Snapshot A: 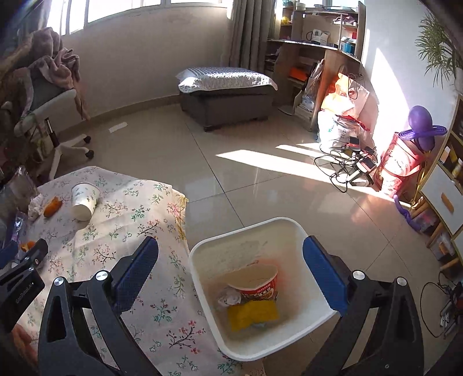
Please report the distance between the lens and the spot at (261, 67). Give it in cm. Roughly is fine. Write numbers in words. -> one hundred forty-four centimetres
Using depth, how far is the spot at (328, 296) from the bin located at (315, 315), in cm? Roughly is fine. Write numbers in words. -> twenty-nine centimetres
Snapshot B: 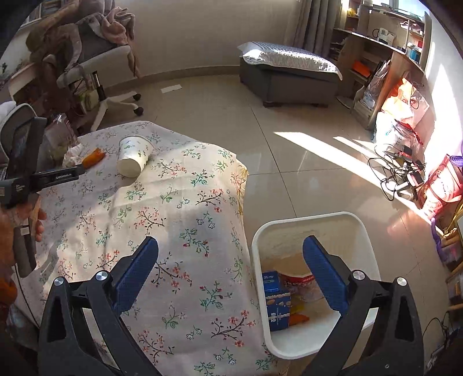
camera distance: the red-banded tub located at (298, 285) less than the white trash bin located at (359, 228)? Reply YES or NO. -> NO
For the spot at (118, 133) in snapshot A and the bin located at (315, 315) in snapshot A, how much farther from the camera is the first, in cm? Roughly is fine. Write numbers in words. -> ninety centimetres
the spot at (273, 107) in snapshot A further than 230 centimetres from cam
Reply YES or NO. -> NO
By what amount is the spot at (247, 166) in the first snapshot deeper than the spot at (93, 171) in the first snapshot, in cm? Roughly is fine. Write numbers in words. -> forty-six centimetres
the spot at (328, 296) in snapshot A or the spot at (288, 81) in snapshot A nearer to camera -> the spot at (328, 296) in snapshot A
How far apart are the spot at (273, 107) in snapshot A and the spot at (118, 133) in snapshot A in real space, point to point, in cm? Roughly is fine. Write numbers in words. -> one hundred forty-four centimetres
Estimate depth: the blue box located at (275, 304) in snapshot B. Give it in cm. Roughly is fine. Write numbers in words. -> thirty centimetres
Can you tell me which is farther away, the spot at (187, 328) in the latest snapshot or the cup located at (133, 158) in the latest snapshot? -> the cup located at (133, 158) in the latest snapshot
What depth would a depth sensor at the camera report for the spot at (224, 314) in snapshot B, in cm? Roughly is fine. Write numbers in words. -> eighteen centimetres
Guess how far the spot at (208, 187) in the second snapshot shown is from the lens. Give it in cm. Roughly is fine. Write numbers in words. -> thirty centimetres
